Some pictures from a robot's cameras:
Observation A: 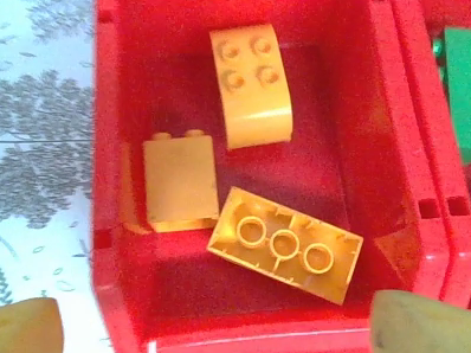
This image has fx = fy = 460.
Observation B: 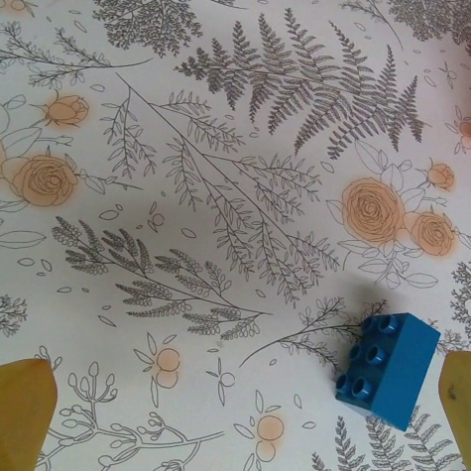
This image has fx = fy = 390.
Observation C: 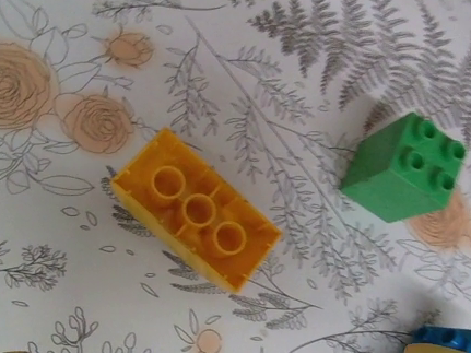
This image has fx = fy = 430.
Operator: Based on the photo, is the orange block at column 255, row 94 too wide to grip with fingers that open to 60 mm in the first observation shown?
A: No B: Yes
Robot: A
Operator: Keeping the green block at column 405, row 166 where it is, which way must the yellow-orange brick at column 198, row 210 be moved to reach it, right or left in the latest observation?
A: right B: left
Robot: A
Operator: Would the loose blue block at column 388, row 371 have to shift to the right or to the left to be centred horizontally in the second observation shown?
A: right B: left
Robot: B
